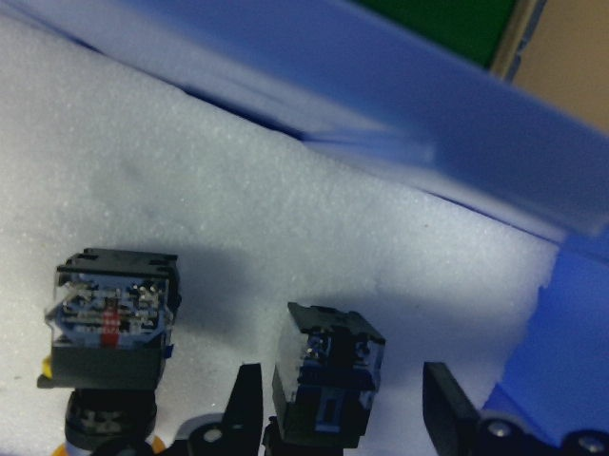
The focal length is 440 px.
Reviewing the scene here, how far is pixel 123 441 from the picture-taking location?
0.115 meters

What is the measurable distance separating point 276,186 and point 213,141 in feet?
0.092

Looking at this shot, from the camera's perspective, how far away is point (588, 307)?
17.2 cm

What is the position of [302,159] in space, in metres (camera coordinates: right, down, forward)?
(-0.002, -0.026, 0.165)

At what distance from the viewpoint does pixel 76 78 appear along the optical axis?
0.149 meters

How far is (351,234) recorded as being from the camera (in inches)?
6.81

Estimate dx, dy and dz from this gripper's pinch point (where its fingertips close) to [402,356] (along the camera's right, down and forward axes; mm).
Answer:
(28, -4, 27)

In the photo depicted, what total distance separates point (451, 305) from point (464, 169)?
135mm

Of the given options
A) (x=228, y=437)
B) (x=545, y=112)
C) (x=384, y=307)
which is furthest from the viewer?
(x=384, y=307)

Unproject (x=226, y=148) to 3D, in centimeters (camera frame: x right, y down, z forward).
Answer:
(-2.9, -2.9, 16.0)

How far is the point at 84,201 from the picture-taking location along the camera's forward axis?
15.7 cm

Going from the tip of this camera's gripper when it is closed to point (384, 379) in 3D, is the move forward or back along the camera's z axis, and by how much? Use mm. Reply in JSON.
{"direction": "forward", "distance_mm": 28}

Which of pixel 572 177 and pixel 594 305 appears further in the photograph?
pixel 594 305

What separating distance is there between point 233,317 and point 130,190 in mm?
61

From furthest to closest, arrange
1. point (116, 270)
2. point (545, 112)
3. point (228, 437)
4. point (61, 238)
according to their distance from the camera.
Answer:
point (61, 238), point (116, 270), point (228, 437), point (545, 112)

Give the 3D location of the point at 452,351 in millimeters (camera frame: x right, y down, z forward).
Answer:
(62, 52, 190)

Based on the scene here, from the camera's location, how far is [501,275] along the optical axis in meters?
0.186

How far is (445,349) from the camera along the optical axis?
0.620 ft

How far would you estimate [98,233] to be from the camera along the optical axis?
0.525 ft

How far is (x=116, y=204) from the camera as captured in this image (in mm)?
159

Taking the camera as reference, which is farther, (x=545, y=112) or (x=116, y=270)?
(x=116, y=270)

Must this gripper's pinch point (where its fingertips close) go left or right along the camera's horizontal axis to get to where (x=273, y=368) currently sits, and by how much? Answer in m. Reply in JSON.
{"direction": "left", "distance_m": 0.026}

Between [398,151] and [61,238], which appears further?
[61,238]

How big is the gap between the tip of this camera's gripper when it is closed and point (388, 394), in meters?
0.039

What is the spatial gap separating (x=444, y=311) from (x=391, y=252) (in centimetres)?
3.6

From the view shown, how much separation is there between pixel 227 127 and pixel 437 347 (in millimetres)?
124

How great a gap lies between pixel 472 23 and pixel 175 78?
0.281 ft
